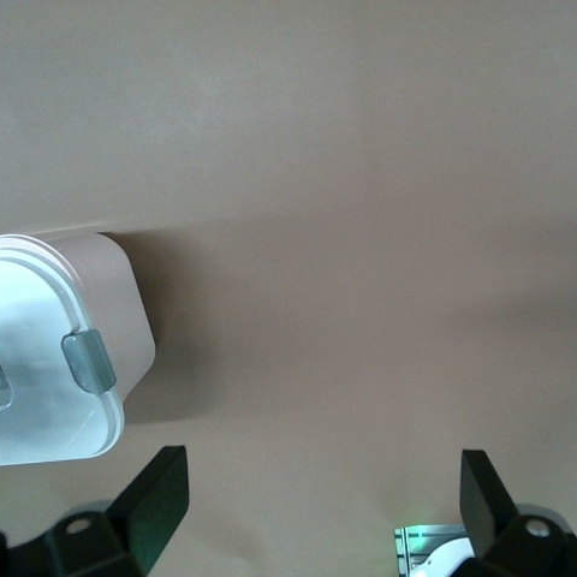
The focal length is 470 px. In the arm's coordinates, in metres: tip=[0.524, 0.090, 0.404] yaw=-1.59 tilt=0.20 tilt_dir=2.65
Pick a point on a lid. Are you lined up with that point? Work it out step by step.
Lid: at (46, 402)
Going straight down, the gripper lands at: (378, 243)
Gap right in the picture: about -0.337 m
Gap up in the picture: about -0.142 m
Picture right, in the arm's axes = (cos(yaw), sin(yaw)) = (cos(-1.59), sin(-1.59)) = (-0.019, -1.000)
Picture up, in the arm's axes = (-sin(yaw), cos(yaw)) = (1.000, -0.019)
Move = gap right * picture right + gap up * picture up = -0.337 * (-0.019, -1.000) + (-0.142) * (1.000, -0.019) = (-0.136, 0.340) m
Target = tip + move = (0.524, 0.090) + (-0.136, 0.340) = (0.388, 0.430) m
Distance to move = sqrt((-0.136)^2 + 0.340^2) = 0.366 m
Lined up (within 0.02 m)? 0.366 >= 0.02, so no
